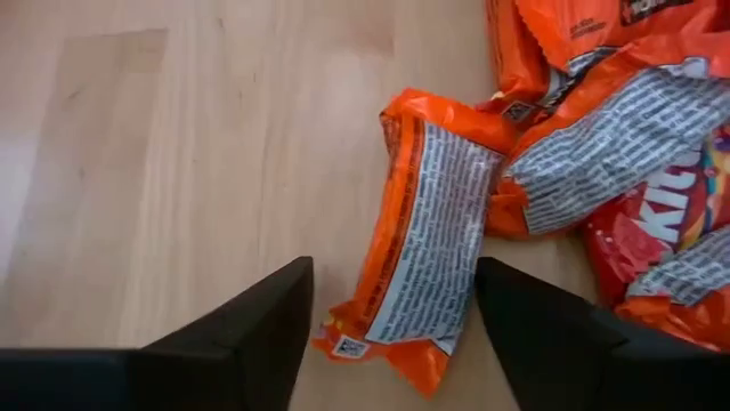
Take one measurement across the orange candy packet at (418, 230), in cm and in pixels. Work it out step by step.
Actual span ≈ 7.5 cm
Edge pixels: (381, 356), (457, 101)
Span in the image = √((457 − 381)² + (356 − 101)²) = 266 px
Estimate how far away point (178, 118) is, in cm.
14.1
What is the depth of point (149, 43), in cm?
15.4
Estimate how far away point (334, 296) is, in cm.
11.5
